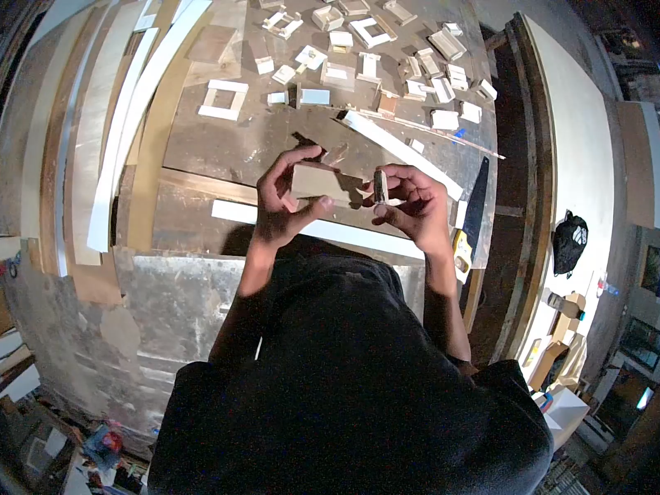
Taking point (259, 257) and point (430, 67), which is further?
point (430, 67)

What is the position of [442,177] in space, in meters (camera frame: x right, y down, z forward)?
(0.321, -0.198, 0.657)

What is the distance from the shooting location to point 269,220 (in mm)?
309

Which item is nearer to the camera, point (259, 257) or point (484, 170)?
point (259, 257)

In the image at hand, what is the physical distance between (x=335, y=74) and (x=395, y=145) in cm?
24.6

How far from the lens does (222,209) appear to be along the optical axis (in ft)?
1.95

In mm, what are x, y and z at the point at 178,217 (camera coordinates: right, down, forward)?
(-392, -80, 578)

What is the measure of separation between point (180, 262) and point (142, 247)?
2.446 ft

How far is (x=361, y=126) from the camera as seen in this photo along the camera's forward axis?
59.7 centimetres

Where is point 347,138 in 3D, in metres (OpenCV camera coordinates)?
(0.048, -0.281, 0.617)

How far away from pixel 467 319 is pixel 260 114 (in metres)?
1.61

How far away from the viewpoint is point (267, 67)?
0.52m

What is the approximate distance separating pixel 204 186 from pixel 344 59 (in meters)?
0.52

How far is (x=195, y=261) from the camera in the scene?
49.05 inches

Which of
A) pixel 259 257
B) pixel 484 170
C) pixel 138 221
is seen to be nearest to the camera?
pixel 259 257

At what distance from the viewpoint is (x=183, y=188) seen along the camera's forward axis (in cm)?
56.7

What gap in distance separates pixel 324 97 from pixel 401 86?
9.26 inches

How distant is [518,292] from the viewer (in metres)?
1.06

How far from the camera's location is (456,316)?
36.2 cm

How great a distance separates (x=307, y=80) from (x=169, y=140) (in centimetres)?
39.6

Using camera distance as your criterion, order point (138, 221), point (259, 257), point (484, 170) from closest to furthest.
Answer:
point (259, 257) < point (138, 221) < point (484, 170)

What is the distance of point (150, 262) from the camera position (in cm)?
118.3

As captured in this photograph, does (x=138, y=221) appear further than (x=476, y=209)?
No
